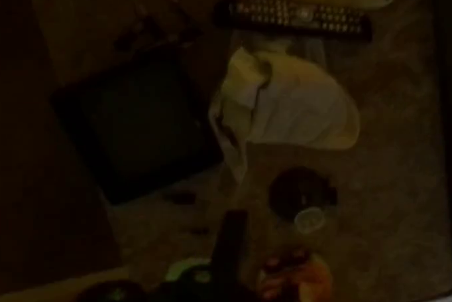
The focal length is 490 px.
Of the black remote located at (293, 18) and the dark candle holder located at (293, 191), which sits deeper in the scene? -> the dark candle holder
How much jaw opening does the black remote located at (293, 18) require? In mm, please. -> about 43 mm
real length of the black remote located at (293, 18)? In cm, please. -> about 20.4 cm
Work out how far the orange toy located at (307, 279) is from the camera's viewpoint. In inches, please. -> about 29.4 in
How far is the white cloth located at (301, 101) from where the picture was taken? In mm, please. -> about 652 mm
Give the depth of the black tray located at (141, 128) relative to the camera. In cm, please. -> about 69.2 cm
